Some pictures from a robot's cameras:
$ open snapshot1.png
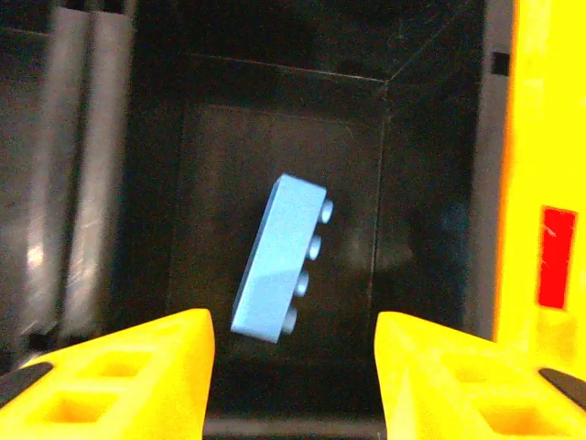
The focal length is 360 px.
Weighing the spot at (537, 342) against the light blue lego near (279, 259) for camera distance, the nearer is the light blue lego near (279, 259).
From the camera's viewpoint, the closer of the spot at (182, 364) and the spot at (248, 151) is the spot at (182, 364).
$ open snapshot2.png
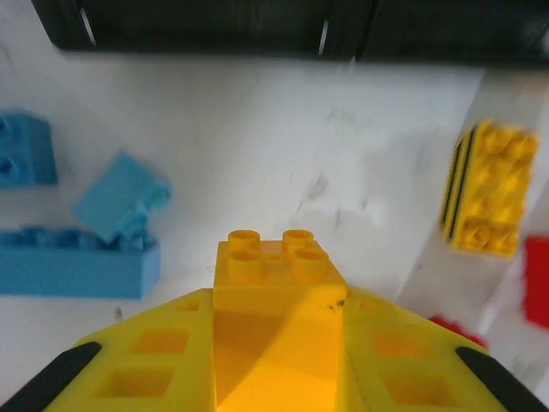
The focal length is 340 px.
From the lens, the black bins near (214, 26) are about 130 mm away.
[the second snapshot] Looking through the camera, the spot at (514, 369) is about 190 mm away.
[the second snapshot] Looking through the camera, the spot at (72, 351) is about 61 mm away.
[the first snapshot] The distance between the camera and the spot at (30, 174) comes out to 162 mm.
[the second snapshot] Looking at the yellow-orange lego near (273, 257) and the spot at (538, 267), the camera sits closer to the yellow-orange lego near (273, 257).
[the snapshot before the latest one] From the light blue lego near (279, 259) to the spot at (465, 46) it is 99 mm.
